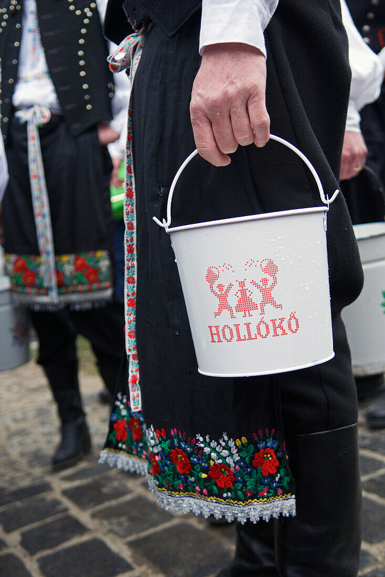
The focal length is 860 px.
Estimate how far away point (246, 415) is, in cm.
132.3
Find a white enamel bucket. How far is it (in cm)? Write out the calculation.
Pixel: (256, 287)
Endpoints: (264, 374), (270, 137)
Span in pixels = sqrt((270 - 264)**2 + (374 - 137)**2) = 237 px
Real span ~ 34.3 cm
Depth = focal length * real span / span in pixels = 860 * 34.3 / 237 = 124.5 cm
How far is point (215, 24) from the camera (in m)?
1.22
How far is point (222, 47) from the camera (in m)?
1.23
